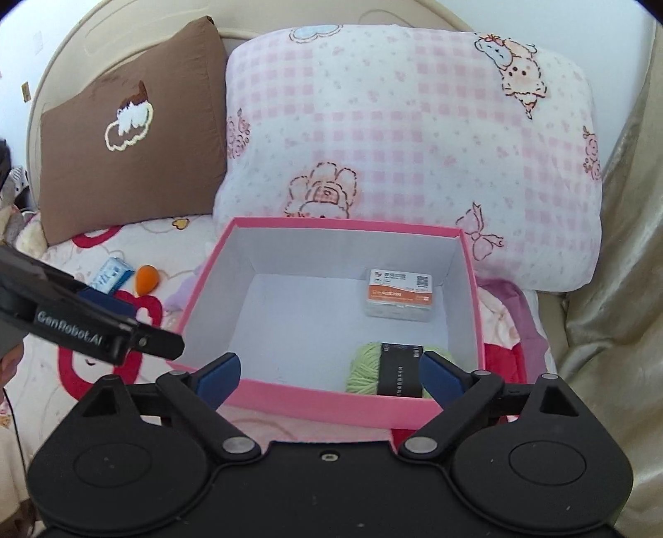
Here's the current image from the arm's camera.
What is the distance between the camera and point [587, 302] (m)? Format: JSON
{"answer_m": 0.520}
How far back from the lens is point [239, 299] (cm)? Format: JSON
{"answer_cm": 41.0}
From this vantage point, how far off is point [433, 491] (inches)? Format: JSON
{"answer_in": 1.7}
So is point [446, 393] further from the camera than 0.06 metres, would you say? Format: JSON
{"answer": true}
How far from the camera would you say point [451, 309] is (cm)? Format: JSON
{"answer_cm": 35.9}
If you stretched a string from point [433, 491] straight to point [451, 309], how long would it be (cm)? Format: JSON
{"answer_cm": 34.4}
